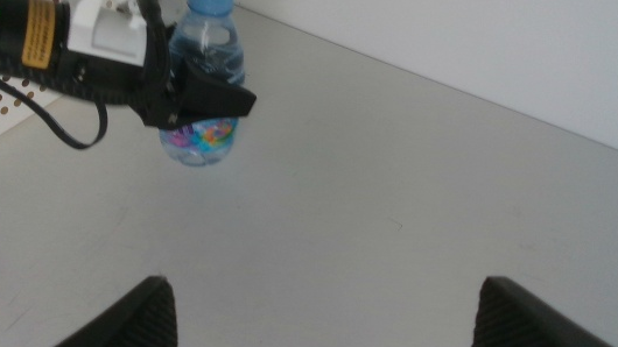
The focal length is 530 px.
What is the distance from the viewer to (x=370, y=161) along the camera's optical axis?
53.4 cm

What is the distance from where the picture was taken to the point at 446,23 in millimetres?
555

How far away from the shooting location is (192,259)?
45.1 centimetres

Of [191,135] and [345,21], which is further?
[345,21]

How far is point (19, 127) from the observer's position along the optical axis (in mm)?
564

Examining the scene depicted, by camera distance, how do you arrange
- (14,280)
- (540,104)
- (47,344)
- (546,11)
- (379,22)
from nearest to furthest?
(47,344)
(14,280)
(546,11)
(540,104)
(379,22)

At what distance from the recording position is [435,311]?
1.361ft

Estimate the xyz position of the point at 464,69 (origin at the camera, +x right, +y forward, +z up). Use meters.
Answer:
(0.169, 0.576, 0.113)

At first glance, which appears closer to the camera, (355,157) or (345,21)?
(355,157)

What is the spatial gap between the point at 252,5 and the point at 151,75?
0.400 meters

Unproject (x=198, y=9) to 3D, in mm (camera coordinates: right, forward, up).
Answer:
(-75, 360, 112)

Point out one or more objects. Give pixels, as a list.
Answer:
- half-hidden water bottle (213,36)

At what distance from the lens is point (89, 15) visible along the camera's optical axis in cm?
31.7

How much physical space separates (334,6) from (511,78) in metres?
0.219

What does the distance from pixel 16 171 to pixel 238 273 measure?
0.257m

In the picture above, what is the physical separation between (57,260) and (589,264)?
445 millimetres

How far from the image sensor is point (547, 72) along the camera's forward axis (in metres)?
0.523

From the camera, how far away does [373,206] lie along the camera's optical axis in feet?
1.614
